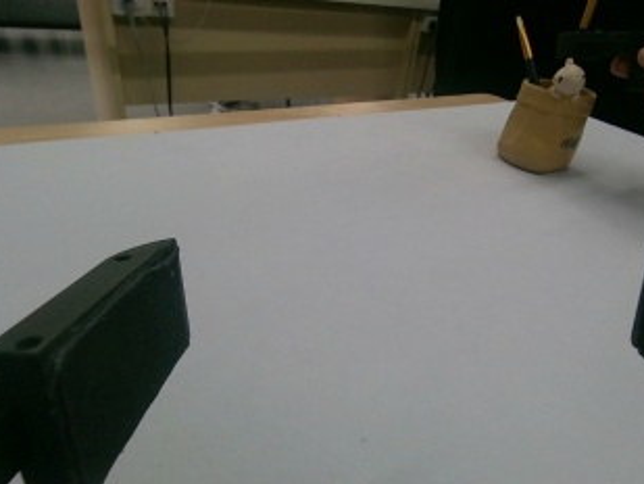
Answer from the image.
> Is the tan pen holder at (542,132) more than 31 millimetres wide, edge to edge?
Yes
